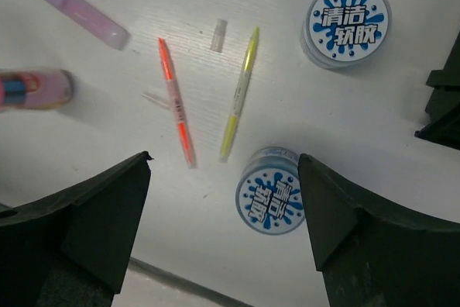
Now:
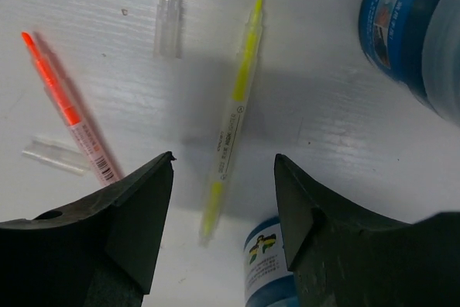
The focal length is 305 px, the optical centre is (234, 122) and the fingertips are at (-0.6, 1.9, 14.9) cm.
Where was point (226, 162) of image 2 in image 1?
[237, 103]
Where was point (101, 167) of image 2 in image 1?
[176, 103]
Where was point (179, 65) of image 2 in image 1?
[220, 54]
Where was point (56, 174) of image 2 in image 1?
[153, 109]
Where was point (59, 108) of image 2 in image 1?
[164, 70]
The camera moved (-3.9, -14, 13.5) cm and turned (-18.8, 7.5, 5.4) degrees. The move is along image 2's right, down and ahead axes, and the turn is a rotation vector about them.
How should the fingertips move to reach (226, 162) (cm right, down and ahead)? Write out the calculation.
Same point in image 1: (237, 103)
Lens distortion: small
Corrected for the turn = (237, 103) rotated by (18.8, -7.5, -5.4) degrees = (188, -2)
Parallax in y = -2 − 162 = -164 px
Pixels from centre = -2 − 122 = -124 px
Depth = (focal length × move down − pixels from centre × move ahead) ÷ parallax = (305 × (-14) − (-124) × 13.5) ÷ (-164) = (-4270 − (-1674)) ÷ (-164) = -2596 ÷ (-164) = 15.8 cm
Right of the camera = (x − centre x) × depth ÷ focal length = (226 − 234) × 15.8 ÷ 305 = -0.4 cm
Down from the camera = (y − centre y) × depth ÷ focal length = (162 − 122) × 15.8 ÷ 305 = 2.1 cm
Offset = (right, down, depth) − fingertips = (-0.4, 2.1, 15.8) − (-0.6, 1.9, 14.9) = (0.2, 0.2, 0.9) cm
Between the fingers? maybe
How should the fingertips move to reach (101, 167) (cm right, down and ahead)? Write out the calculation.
Same point in image 1: (176, 103)
Lens distortion: small
Corrected for the turn = (176, 103) rotated by (18.8, -7.5, -5.4) degrees = (120, 2)
Parallax in y = 2 − 167 = -165 px
Pixels from centre = 2 − 122 = -120 px
Depth = (focal length × move down − pixels from centre × move ahead) ÷ parallax = (305 × (-14) − (-120) × 13.5) ÷ (-165) = (-4270 − (-1620)) ÷ (-165) = -2650 ÷ (-165) = 16.1 cm
Right of the camera = (x − centre x) × depth ÷ focal length = (101 − 234) × 16.1 ÷ 305 = -7.0 cm
Down from the camera = (y − centre y) × depth ÷ focal length = (167 − 122) × 16.1 ÷ 305 = 2.4 cm
Offset = (right, down, depth) − fingertips = (-7.0, 2.4, 16.1) − (-0.6, 1.9, 14.9) = (-6.4, 0.5, 1.2) cm
Between the fingers? no
